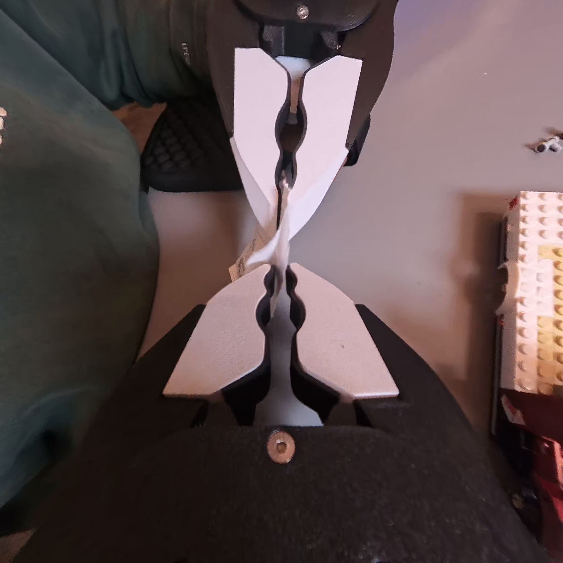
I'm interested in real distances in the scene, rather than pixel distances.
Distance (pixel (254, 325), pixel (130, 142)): 279mm
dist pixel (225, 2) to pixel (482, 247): 199mm
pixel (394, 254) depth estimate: 171mm
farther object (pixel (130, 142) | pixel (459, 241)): pixel (130, 142)
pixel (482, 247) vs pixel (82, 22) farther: pixel (82, 22)
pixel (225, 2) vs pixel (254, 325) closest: pixel (254, 325)
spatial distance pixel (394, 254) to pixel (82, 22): 358mm
